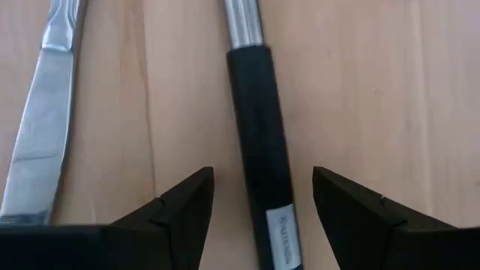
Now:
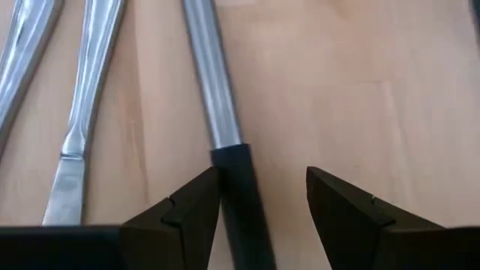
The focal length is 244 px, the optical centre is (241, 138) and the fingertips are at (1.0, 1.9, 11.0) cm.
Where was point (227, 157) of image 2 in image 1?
[247, 63]
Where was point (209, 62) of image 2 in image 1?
out of view
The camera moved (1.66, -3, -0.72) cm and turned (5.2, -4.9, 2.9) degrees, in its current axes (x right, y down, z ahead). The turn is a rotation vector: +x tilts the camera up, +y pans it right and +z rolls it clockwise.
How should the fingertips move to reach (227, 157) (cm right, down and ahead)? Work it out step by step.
Match in image 1: (247, 63)
Lens distortion: small
With the camera's turn undone = (247, 63) rotated by (-5.2, 4.9, -2.9) degrees = (264, 86)
Shift in y = 86 - 157 = -71 px
Pixels from centre = 86 - 138 = -52 px
Depth = (focal length * move down - pixels from centre * move ahead) / shift = (244 * (-3) - (-52) * (-0.72)) / (-71) = (-732 - 37.44) / (-71) = -769.44 / (-71) = 10.8 cm
Right of the camera = (x - centre x) * depth / focal length = (227 - 241) * 10.8 / 244 = -0.6 cm
Down from the camera = (y - centre y) * depth / focal length = (157 - 138) * 10.8 / 244 = 0.8 cm
Offset = (right, down, depth) - fingertips = (-0.6, 0.8, 10.8) - (1.0, 1.9, 11.0) = (-1.6, -1.1, -0.2) cm
Between the fingers? maybe
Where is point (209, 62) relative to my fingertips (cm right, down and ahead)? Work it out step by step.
Match in image 1: out of view, so can't triangulate
Depth ≈ 11.7 cm
Right of the camera = (x - centre x) * depth / focal length = (209 - 241) * 11.7 / 244 = -1.5 cm
Down from the camera = (y - centre y) * depth / focal length = (62 - 138) * 11.7 / 244 = -3.6 cm
Offset = (right, down, depth) - fingertips = (-1.5, -3.6, 11.7) - (1.0, 1.9, 11.0) = (-2.5, -5.5, 0.7) cm
Between the fingers? no
